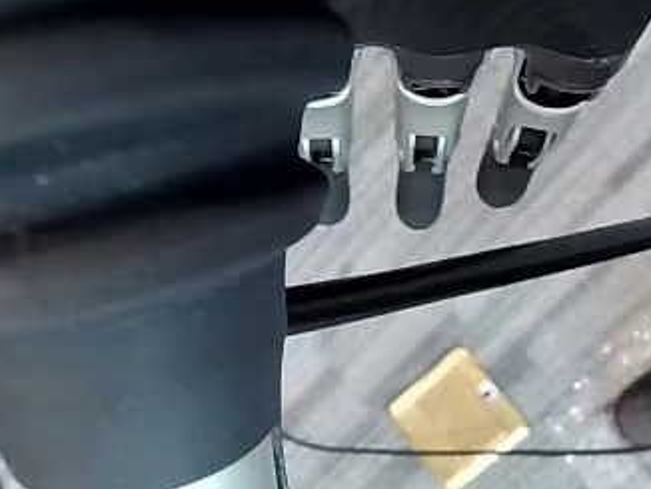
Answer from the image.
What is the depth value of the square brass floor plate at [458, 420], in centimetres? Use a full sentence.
The distance between the lens and the square brass floor plate at [458, 420] is 63.6 cm.
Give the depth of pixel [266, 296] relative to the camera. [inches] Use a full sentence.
The depth of pixel [266, 296] is 2.4 in.
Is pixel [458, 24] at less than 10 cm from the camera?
Yep.
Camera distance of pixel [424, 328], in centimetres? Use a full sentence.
In camera coordinates, pixel [424, 328] has a depth of 67.8 cm.
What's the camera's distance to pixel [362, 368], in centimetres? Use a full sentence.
The distance between the lens and pixel [362, 368] is 70.1 cm.
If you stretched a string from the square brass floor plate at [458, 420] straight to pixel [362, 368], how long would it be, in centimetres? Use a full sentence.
The distance separating the square brass floor plate at [458, 420] and pixel [362, 368] is roughly 13.0 cm.
